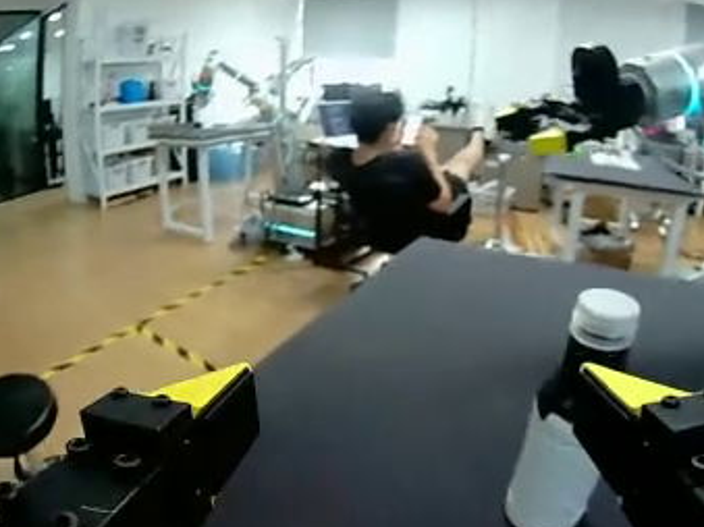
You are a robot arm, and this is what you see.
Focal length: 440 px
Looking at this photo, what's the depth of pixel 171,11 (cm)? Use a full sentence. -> Pixel 171,11 lies at roughly 384 centimeters from the camera.
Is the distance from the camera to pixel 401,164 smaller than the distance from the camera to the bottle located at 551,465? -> no
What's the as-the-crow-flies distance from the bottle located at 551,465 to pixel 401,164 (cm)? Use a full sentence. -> Between the bottle located at 551,465 and pixel 401,164, the distance is 146 centimeters.
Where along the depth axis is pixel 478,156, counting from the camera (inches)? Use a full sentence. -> Pixel 478,156 is at a depth of 87 inches.
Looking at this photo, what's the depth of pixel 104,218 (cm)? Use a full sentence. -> The z-distance from the camera to pixel 104,218 is 351 centimeters.
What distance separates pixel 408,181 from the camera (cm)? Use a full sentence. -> In this image, the depth of pixel 408,181 is roughly 163 centimeters.
